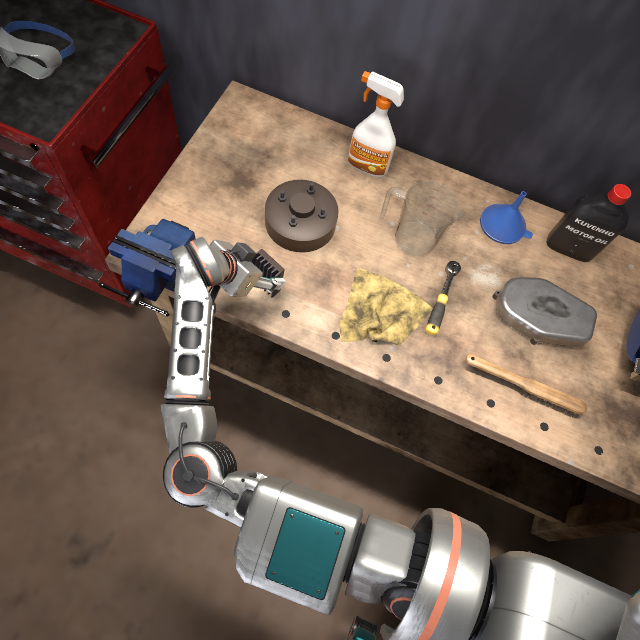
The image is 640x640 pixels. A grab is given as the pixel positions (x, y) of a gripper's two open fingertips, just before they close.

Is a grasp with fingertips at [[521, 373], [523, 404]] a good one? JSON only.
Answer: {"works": true}

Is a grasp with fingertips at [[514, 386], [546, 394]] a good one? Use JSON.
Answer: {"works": false, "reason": "too_narrow"}

